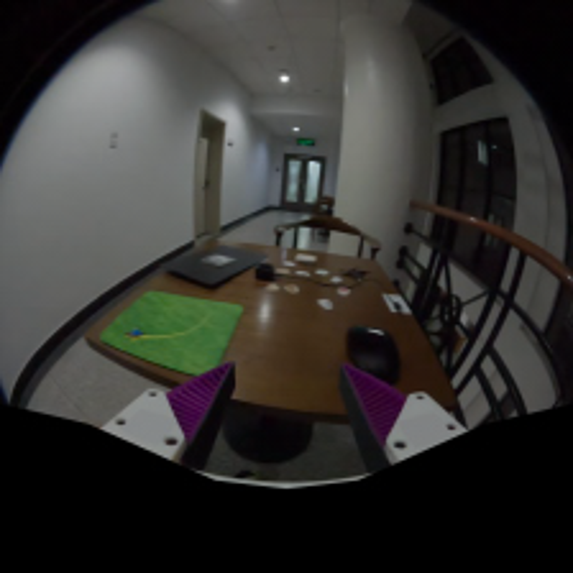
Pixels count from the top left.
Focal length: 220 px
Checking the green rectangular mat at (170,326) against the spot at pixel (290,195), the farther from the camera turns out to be the spot at pixel (290,195).
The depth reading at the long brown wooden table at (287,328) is 0.421 meters.
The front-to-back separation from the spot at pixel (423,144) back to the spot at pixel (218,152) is 1.890 meters.
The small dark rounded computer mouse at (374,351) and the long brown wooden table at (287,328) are 0.173 meters apart.
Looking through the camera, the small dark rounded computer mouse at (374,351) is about 0.308 meters away.
